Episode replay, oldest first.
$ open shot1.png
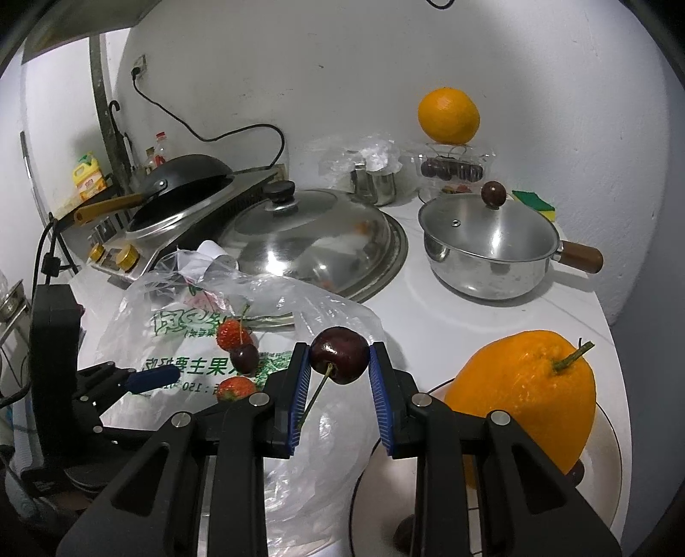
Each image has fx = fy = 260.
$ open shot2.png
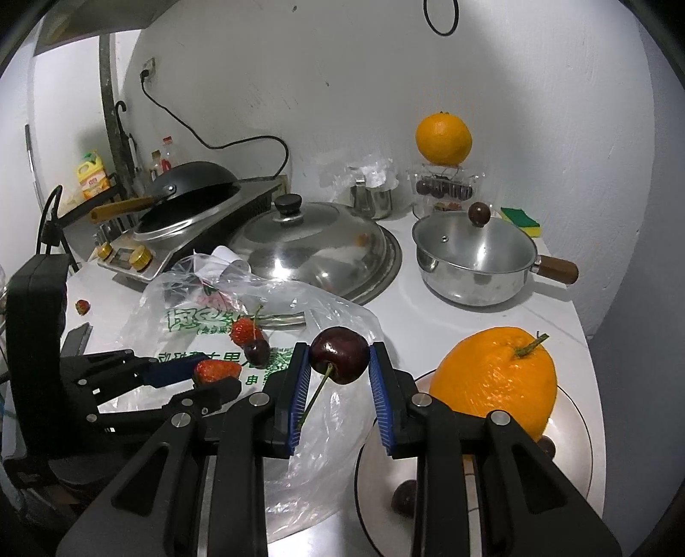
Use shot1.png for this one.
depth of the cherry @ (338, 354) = 4.3 in
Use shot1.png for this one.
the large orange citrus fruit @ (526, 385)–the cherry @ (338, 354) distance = 3.3 in
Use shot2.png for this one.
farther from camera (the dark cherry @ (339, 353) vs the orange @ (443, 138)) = the orange
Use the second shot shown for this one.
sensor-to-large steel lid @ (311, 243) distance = 13.4 in
